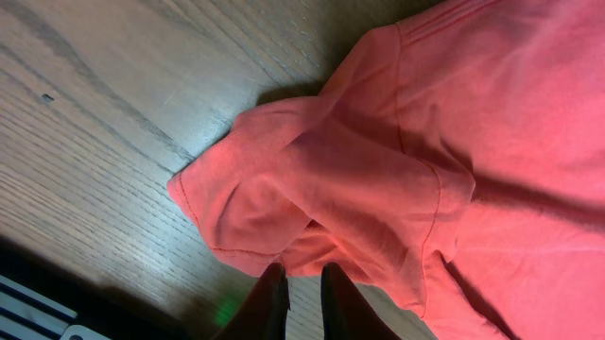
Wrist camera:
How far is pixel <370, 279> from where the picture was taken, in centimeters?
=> approximately 21.5 centimeters
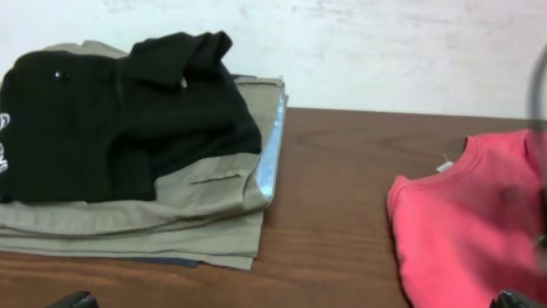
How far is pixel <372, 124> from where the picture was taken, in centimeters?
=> approximately 57.5 centimeters
